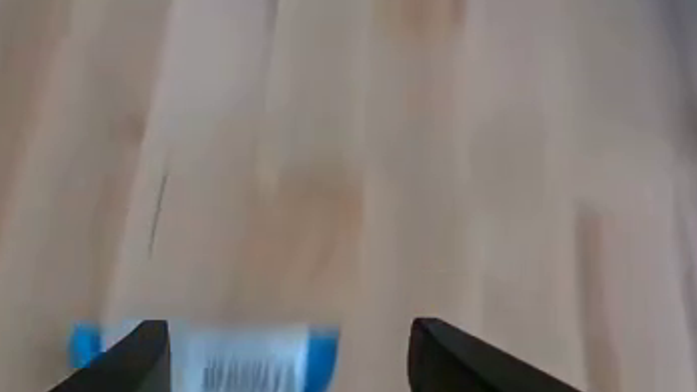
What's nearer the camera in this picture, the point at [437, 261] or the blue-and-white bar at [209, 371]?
blue-and-white bar at [209, 371]
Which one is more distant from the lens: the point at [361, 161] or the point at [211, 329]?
point at [361, 161]
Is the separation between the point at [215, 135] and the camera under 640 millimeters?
Yes.
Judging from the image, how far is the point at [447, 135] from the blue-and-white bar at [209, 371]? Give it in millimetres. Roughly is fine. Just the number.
143
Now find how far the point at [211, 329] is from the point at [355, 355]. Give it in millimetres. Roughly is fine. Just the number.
53
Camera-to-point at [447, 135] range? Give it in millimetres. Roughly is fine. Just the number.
286
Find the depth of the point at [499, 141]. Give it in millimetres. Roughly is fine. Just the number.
290
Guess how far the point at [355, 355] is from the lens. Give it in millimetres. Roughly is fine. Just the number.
235
